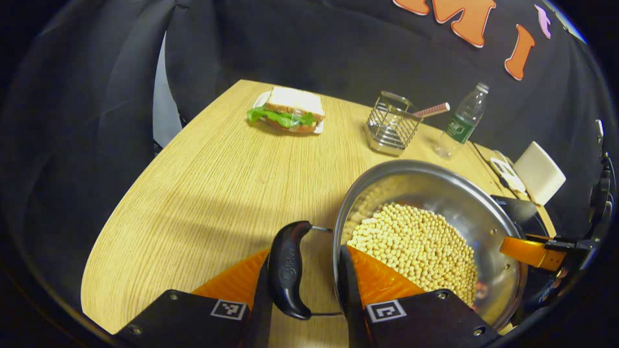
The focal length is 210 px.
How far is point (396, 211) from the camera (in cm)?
24.7
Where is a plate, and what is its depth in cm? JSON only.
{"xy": [319, 129], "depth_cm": 38.4}
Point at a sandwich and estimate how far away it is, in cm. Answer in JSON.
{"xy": [290, 111], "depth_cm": 34.6}
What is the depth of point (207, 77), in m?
0.620
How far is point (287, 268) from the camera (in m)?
0.105
